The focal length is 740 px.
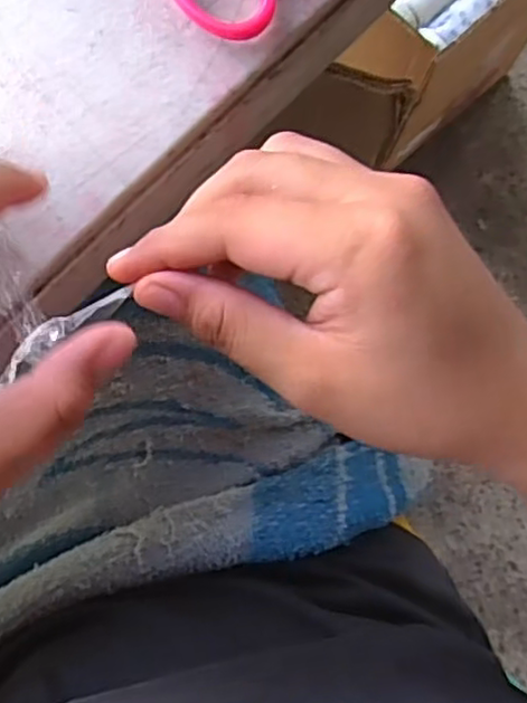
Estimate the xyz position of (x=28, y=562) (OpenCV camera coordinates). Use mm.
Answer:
(-123, 110, 393)

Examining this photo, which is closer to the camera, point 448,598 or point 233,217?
point 233,217

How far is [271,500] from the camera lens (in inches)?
15.11

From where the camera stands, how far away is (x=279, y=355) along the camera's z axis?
205mm

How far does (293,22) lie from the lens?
0.264 m

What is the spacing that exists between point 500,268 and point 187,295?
0.860 m

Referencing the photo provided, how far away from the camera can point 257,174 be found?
8.16 inches

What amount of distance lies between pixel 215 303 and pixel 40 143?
4.09 inches

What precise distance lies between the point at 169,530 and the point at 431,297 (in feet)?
0.746

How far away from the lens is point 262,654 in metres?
0.330

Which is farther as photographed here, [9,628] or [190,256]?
[9,628]

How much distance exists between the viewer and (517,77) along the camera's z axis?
100.3cm

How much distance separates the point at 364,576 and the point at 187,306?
0.246 m

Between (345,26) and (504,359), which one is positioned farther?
(345,26)

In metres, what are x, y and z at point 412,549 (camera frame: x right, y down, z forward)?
(0.085, 0.113, 0.438)

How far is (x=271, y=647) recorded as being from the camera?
0.341m

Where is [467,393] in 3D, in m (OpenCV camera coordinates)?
(0.054, 0.011, 0.201)

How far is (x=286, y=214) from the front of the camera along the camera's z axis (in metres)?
0.193

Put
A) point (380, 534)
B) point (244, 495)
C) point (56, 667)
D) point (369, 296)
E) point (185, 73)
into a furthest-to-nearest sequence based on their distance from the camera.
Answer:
point (380, 534), point (244, 495), point (56, 667), point (185, 73), point (369, 296)

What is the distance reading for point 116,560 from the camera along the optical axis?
37.0 cm

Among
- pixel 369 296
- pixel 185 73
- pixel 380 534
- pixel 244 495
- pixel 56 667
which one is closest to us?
pixel 369 296

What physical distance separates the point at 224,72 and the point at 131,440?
20.6 centimetres
